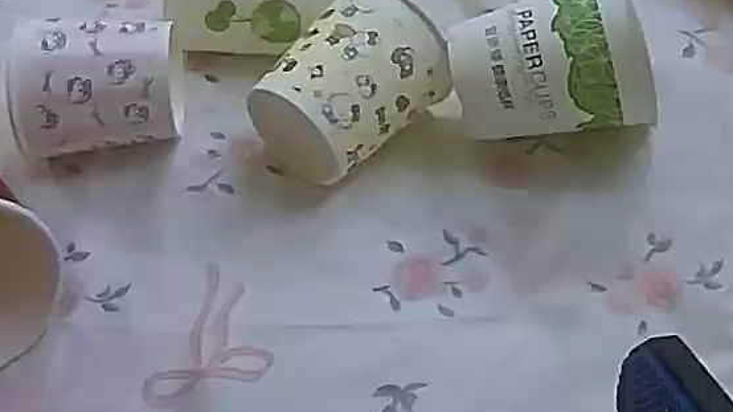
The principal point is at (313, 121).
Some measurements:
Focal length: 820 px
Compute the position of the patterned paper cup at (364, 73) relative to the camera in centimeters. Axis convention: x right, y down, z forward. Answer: (3.3, -1.6, 33.0)
